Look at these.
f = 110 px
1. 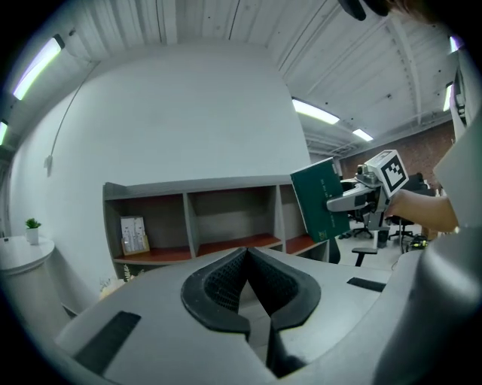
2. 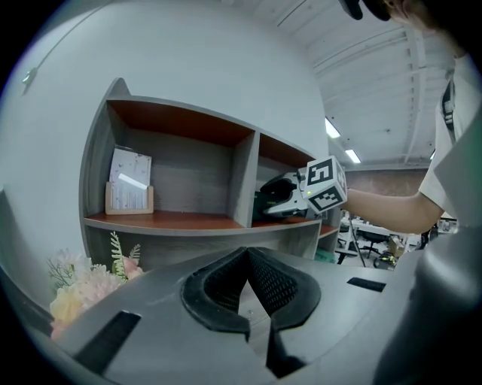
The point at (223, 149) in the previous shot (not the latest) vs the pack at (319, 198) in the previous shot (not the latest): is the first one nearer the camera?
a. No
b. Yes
a
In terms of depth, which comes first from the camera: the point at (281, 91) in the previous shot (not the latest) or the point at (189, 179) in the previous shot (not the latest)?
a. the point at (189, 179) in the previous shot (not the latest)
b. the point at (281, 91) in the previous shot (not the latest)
a
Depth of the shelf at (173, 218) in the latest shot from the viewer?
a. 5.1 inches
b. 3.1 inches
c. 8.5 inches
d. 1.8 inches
c
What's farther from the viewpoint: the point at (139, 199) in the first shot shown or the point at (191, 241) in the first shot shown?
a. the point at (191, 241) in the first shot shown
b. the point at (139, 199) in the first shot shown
b
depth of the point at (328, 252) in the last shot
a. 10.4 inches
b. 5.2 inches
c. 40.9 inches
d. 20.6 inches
d
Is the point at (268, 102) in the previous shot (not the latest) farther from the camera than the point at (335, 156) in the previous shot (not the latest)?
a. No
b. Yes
a
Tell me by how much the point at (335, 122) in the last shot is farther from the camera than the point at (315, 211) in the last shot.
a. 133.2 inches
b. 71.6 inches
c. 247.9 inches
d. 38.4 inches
b
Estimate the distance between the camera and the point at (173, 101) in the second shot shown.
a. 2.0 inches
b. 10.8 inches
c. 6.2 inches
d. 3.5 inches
c
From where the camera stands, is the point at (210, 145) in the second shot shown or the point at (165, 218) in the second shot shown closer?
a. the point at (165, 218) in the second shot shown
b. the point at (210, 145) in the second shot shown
a
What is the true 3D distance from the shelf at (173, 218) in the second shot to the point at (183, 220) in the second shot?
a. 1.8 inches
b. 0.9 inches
b
